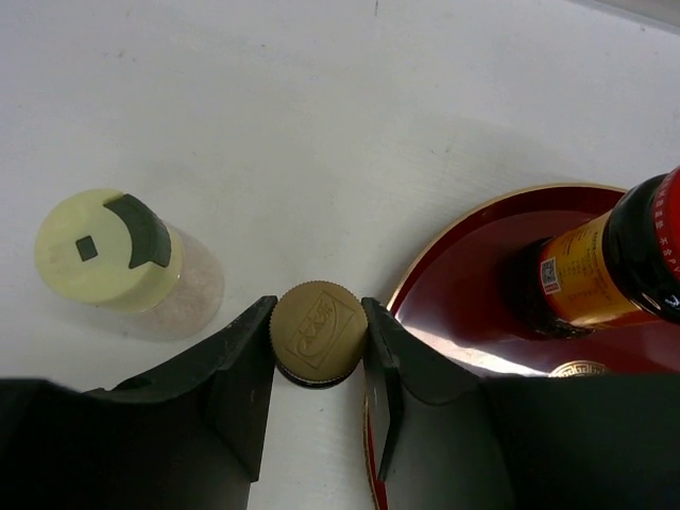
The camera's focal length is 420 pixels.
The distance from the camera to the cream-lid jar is 15.9 centimetres.
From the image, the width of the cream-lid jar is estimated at 4.2 centimetres.
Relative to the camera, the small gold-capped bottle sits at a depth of 11.9 centimetres.
